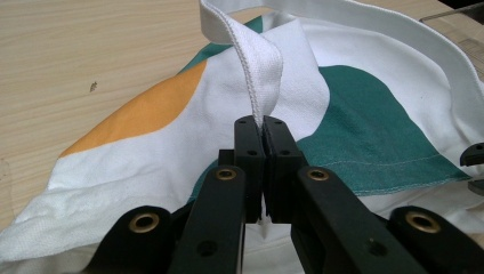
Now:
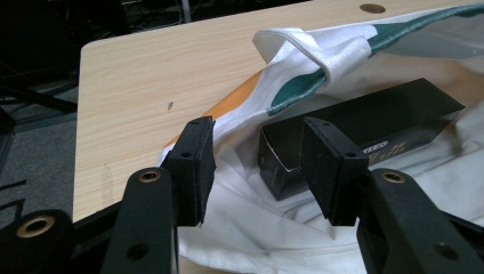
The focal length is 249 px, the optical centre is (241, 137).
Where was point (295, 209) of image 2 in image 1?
hidden
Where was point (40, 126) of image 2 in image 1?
out of view
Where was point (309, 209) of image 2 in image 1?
hidden
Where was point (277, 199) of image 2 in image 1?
hidden
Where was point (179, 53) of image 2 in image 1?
[108, 23]
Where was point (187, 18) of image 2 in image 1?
out of view
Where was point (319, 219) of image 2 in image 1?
hidden
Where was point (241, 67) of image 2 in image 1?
[180, 45]
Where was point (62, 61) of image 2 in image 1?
out of view
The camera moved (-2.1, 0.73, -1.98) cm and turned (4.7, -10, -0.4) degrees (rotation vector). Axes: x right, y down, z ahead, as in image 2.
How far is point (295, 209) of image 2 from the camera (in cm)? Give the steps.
Match in image 1: hidden, so can't triangulate
Depth by eye ≈ 21.4 cm
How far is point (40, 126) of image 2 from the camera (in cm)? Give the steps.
Match in image 1: out of view, so can't triangulate
Depth by eye ≈ 115.2 cm
